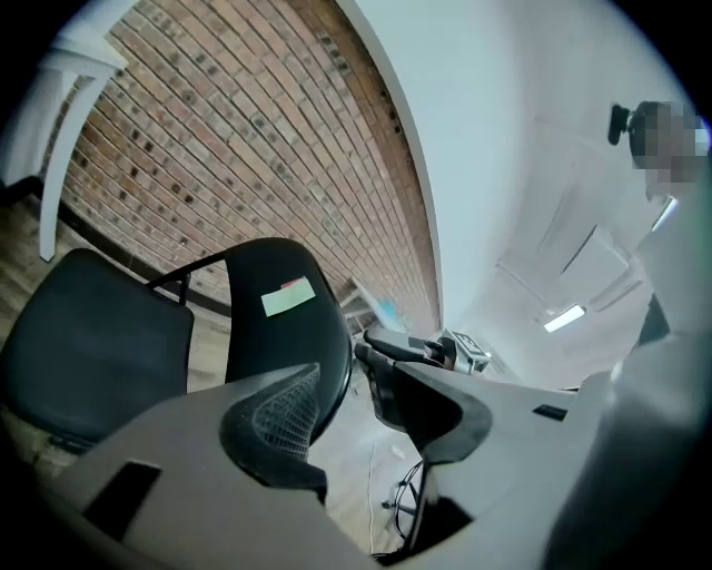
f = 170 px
Please report the distance between the lens and the spot at pixel (359,305).
Answer: Approximately 113.8 cm.
The spot at pixel (486,278) — depth?
Answer: Close to 255.2 cm.
camera to the spot at pixel (457,177) distance pls
Answer: Close to 82.7 cm.
depth of the spot at pixel (423,206)
Answer: Somewhere near 105.1 cm.
hey which is further back, the spot at pixel (266,253) or the spot at pixel (442,301)
Answer: It's the spot at pixel (442,301).
Find the depth of the spot at pixel (205,353).
Answer: That's 60.8 cm.
Give the 3D distance separating the spot at pixel (423,206) and the spot at pixel (457,177).
Answer: Roughly 29.3 cm.
How much distance lies between the spot at pixel (359,305) and the spot at pixel (266,253), point to point?
Answer: 91.3 cm or so.
